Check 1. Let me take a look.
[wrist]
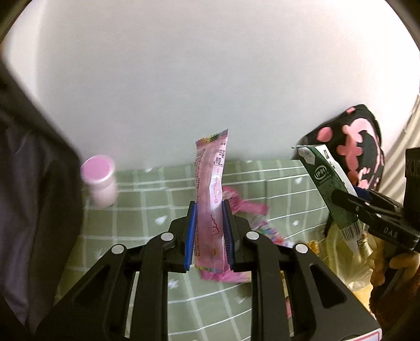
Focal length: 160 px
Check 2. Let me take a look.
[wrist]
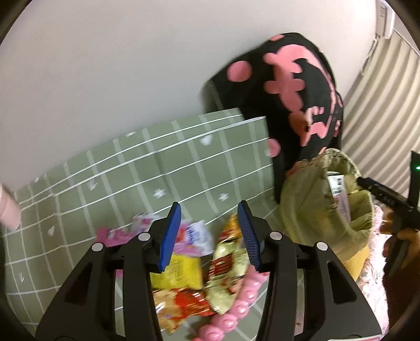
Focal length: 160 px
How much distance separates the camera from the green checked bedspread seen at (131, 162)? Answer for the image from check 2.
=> 0.216 metres
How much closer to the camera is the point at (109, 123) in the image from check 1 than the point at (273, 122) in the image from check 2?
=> 0.092 metres
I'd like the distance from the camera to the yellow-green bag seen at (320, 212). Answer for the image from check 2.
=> 0.205 metres
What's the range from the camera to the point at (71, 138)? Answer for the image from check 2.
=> 0.164 metres
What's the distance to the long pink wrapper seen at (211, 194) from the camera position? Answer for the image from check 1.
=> 0.112 metres
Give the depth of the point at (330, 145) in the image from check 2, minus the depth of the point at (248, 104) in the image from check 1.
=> 0.601 metres
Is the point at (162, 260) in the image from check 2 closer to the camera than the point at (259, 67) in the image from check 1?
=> yes
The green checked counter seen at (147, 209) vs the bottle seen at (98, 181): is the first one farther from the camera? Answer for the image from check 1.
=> yes
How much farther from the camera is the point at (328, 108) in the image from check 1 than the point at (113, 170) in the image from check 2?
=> 0.059 metres
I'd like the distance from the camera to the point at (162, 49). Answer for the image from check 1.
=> 0.142 metres
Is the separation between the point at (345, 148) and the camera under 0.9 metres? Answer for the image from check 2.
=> no
